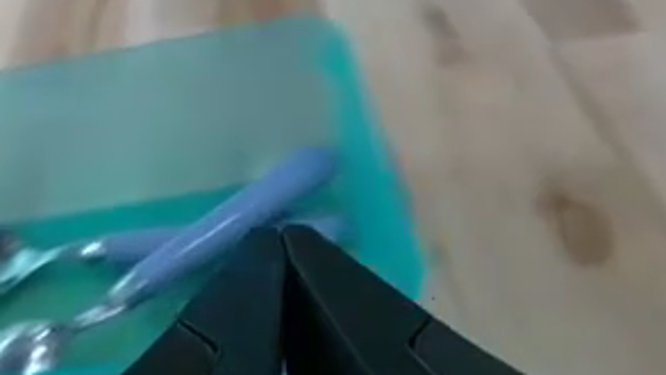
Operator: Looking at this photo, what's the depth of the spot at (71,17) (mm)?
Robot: 383 mm.
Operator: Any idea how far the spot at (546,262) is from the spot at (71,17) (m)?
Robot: 0.274 m.
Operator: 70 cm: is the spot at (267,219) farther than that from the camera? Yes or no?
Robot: No.
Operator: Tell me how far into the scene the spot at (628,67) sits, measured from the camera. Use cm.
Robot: 31.7 cm.
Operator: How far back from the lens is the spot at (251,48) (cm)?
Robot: 25.3 cm.
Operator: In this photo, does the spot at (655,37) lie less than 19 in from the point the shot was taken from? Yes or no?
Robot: Yes.
